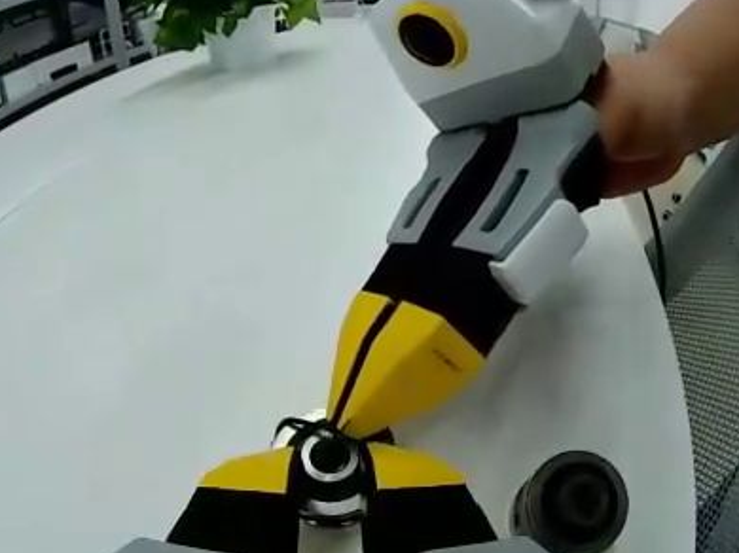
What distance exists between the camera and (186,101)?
52.8 cm

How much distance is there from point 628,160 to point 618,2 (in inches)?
227.30

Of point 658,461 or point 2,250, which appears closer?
point 658,461

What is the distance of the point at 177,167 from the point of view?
33.8 centimetres

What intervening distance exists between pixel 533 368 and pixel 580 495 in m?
0.072

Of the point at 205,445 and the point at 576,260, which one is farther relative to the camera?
the point at 576,260

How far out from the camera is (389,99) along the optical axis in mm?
478

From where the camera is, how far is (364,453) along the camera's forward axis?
116 mm

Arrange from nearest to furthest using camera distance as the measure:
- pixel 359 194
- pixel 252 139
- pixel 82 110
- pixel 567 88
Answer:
pixel 567 88, pixel 359 194, pixel 252 139, pixel 82 110

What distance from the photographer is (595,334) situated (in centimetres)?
18.7

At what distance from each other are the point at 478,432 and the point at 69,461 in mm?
176

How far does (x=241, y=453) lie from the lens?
0.140m

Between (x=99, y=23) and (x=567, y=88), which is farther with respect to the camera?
(x=99, y=23)

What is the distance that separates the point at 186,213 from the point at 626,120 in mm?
279

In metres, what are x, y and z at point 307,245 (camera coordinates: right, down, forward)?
(-0.037, -0.019, 0.242)

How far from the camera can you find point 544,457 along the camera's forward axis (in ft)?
0.455

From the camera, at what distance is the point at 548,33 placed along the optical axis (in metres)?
0.099

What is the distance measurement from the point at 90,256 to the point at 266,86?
432mm

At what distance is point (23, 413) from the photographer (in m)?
0.137

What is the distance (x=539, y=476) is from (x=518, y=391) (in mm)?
51

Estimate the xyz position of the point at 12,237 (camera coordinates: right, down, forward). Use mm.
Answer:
(-323, -33, 256)

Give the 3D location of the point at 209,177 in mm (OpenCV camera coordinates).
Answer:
(-137, -85, 317)

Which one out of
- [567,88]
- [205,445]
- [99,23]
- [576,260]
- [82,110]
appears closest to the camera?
[567,88]
